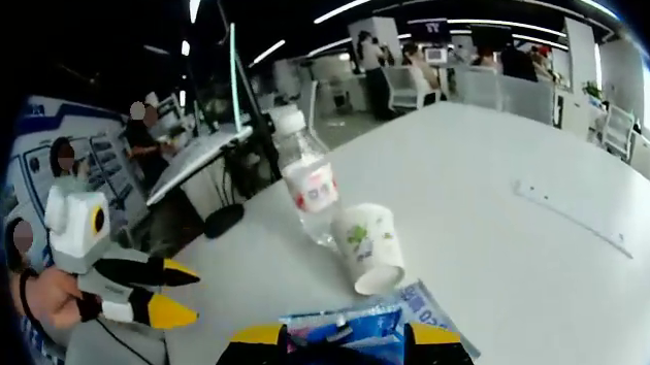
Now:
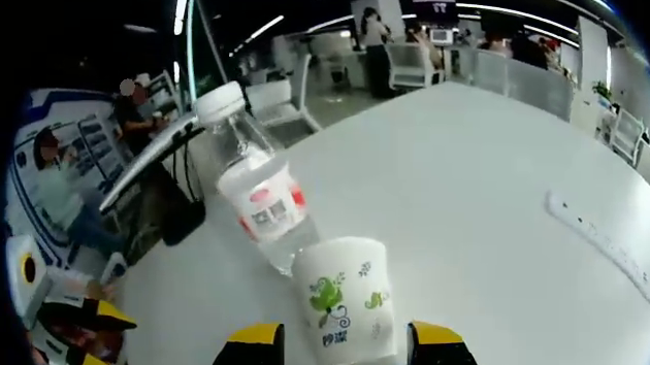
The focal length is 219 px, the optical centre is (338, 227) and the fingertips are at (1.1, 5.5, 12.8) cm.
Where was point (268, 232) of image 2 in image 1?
[318, 203]
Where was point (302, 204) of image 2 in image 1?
[336, 189]
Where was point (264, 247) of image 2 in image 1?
[309, 221]
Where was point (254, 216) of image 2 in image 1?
[310, 192]
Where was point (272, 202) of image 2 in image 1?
[321, 184]
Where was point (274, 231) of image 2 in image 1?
[322, 203]
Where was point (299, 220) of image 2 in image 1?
[335, 198]
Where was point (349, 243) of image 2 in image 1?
[369, 207]
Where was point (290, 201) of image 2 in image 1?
[331, 185]
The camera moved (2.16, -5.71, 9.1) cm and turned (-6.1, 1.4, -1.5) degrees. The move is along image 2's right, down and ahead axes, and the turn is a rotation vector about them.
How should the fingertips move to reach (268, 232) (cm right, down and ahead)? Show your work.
Same point in image 1: (318, 203)
Lens distortion: small
Corrected for the turn = (318, 203) rotated by (6.1, -1.4, 1.5) degrees = (313, 178)
Parallax in y = 178 - 232 = -54 px
Pixels from centre = 178 - 227 = -49 px
Depth = (focal length · move down - pixels from centre · move ahead) / parallax = (219 · (-5.71) - (-49) · 9.1) / (-54) = (-1250.49 - (-445.9)) / (-54) = -804.59 / (-54) = 14.9 cm
Right of the camera = (x - centre x) · depth / focal length = (268 - 338) · 14.9 / 219 = -4.8 cm
Down from the camera = (y - centre y) · depth / focal length = (232 - 227) · 14.9 / 219 = 0.3 cm
From the fingertips = (right, down, depth) - fingertips = (-4.8, 0.3, 14.9) - (1.1, 5.5, 12.8) = (-5.9, -5.2, 2.1) cm
Would closing now pinch that exact spot? no
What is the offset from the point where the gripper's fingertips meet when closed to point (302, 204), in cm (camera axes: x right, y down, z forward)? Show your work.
Same point in image 1: (336, 189)
Lens distortion: small
Corrected for the turn = (336, 189) rotated by (6.1, -1.4, 1.5) degrees = (332, 164)
Parallax in y = 164 - 204 = -40 px
Pixels from centre = 164 - 227 = -63 px
Depth = (focal length · move down - pixels from centre · move ahead) / parallax = (219 · (-5.71) - (-63) · 9.1) / (-40) = (-1250.49 - (-573.3)) / (-40) = -677.19 / (-40) = 16.9 cm
Right of the camera = (x - centre x) · depth / focal length = (302 - 338) · 16.9 / 219 = -2.8 cm
Down from the camera = (y - centre y) · depth / focal length = (204 - 227) · 16.9 / 219 = -1.8 cm
From the fingertips = (right, down, depth) - fingertips = (-2.8, -1.8, 16.9) - (1.1, 5.5, 12.8) = (-3.9, -7.3, 4.1) cm
Would closing now pinch that exact spot? no
